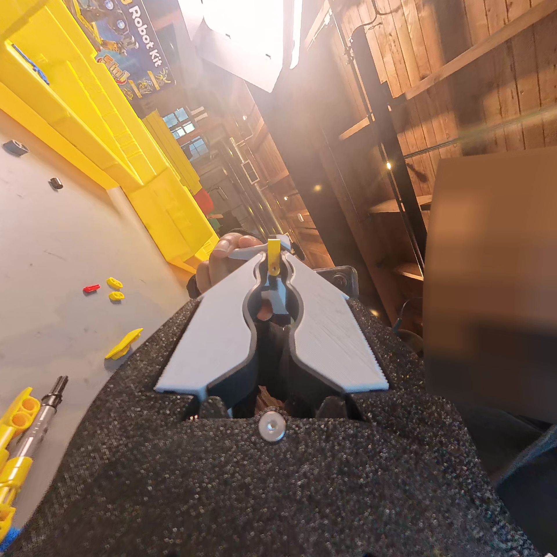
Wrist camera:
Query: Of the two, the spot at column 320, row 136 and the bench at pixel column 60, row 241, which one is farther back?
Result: It would be the spot at column 320, row 136.
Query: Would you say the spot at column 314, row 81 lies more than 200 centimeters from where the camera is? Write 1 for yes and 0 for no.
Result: 1
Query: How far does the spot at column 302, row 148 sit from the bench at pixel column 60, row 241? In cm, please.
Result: I get 419.6 centimeters.
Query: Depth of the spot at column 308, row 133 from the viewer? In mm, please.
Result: About 3727 millimeters from the camera.
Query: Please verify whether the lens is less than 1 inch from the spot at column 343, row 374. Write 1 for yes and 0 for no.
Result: 0
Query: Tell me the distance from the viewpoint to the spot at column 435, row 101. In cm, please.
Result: The spot at column 435, row 101 sits about 243.8 centimeters away.
